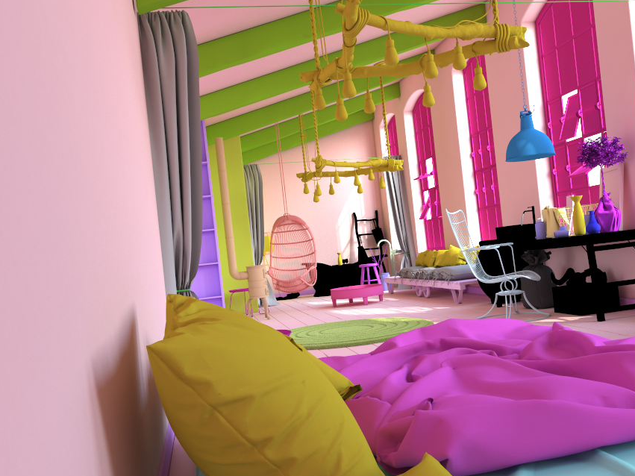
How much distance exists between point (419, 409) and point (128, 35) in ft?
8.94

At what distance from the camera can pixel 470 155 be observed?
1061 cm

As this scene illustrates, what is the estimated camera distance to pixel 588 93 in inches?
292

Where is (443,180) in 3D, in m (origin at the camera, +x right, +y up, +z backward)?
(2.17, 1.00, -11.38)

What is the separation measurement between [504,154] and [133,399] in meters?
7.85

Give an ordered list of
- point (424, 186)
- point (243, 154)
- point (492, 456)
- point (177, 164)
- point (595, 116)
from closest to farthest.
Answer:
point (492, 456), point (177, 164), point (595, 116), point (424, 186), point (243, 154)

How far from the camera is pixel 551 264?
8135 mm

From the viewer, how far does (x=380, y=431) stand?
6.80 ft

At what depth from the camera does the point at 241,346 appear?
1628 mm

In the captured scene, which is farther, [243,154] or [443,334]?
[243,154]

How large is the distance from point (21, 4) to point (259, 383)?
0.94 metres

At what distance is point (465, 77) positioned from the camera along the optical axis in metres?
10.6

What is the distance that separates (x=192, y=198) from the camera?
482 cm

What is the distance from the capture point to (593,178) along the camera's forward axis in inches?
558

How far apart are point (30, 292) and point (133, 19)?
145 inches

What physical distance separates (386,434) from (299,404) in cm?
52

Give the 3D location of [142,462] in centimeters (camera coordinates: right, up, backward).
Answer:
(-57, -74, -216)

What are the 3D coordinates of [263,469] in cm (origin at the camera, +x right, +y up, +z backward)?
(-13, -55, -156)

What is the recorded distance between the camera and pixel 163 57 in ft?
15.6

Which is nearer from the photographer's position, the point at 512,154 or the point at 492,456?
the point at 492,456

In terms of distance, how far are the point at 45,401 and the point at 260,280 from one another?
9.00m

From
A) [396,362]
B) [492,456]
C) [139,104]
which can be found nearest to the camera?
[492,456]

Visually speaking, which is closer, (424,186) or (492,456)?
(492,456)
